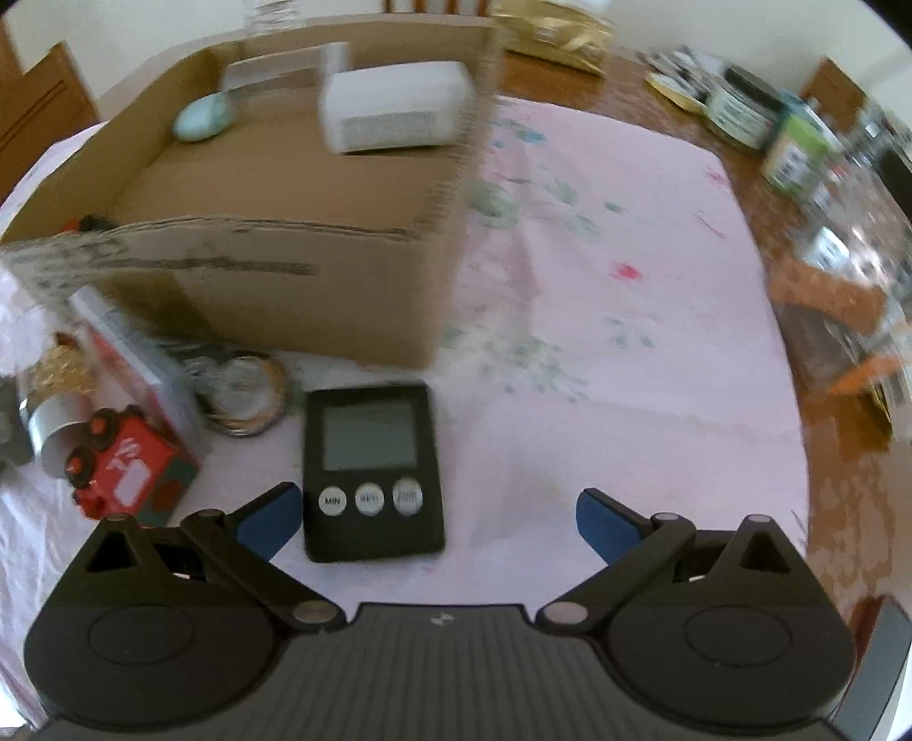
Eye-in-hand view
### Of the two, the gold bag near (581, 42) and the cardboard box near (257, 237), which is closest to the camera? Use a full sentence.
Between the gold bag near (581, 42) and the cardboard box near (257, 237), the one that comes first in depth is the cardboard box.

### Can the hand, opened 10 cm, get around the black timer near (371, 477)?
yes

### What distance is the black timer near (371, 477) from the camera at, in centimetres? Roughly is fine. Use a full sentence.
The black timer near (371, 477) has a depth from the camera of 15 cm.

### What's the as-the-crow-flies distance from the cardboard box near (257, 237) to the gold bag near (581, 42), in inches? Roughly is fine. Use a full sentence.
Taking depth into account, the cardboard box near (257, 237) and the gold bag near (581, 42) are 16 in apart.

